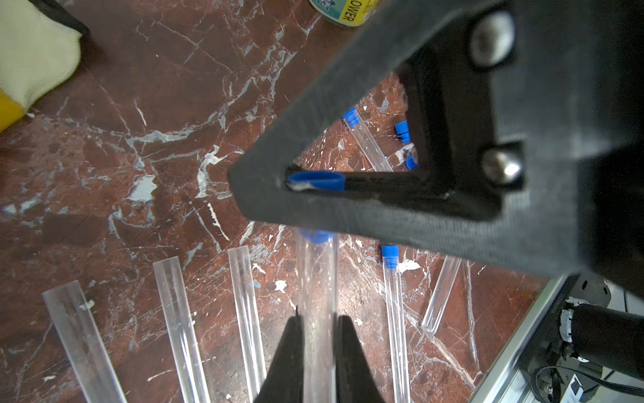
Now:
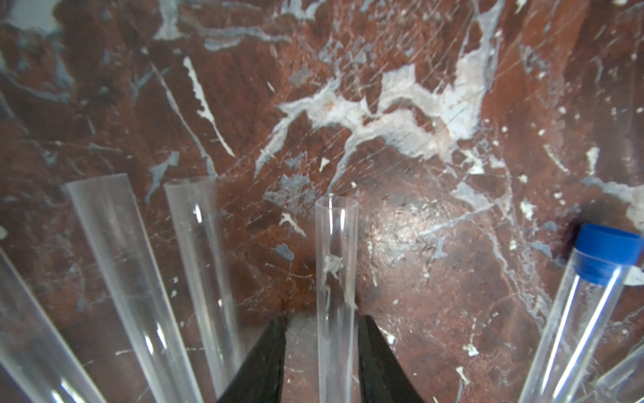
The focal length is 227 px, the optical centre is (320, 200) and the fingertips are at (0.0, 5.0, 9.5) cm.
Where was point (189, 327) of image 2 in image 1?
[203, 344]
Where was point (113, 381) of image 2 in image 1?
[145, 400]
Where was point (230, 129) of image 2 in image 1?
[227, 228]
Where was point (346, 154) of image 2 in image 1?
[279, 232]
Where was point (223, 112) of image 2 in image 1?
[224, 222]
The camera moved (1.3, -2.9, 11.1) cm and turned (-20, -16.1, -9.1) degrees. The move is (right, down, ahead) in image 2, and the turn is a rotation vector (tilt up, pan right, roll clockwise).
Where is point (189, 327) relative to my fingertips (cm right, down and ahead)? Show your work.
Same point in image 1: (203, 344)
Lens distortion: small
With the camera's turn undone = (203, 344) rotated by (20, 16.1, 9.1) degrees = (273, 231)
Parallax in y = 231 - 327 = -96 px
Pixels from centre = 231 - 200 = 31 px
Depth = (focal length * move down - pixels from centre * move ahead) / parallax = (227 * (-2.9) - 31 * 11.1) / (-96) = (-658.3 - 344.1) / (-96) = -1002.4 / (-96) = 10.4 cm
Right of the camera: about -6.0 cm
Down from the camera: about 5.5 cm
Offset = (right, down, depth) - fingertips = (-6.0, 5.5, 10.4) - (0.0, 5.0, 9.5) = (-6.0, 0.5, 0.9) cm
Would closing now pinch that exact spot? no
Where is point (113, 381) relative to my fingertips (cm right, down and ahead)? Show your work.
Same point in image 1: (145, 400)
Lens distortion: small
With the camera's turn undone = (145, 400) rotated by (20, 16.1, 9.1) degrees = (235, 256)
Parallax in y = 256 - 381 = -125 px
Pixels from centre = 256 - 200 = 56 px
Depth = (focal length * move down - pixels from centre * move ahead) / parallax = (227 * (-2.9) - 56 * 11.1) / (-125) = (-658.3 - 621.6) / (-125) = -1279.9 / (-125) = 10.2 cm
Right of the camera: about -9.4 cm
Down from the camera: about 7.6 cm
Offset = (right, down, depth) - fingertips = (-9.4, 7.6, 10.2) - (0.0, 5.0, 9.5) = (-9.4, 2.6, 0.7) cm
Would closing now pinch that exact spot? no
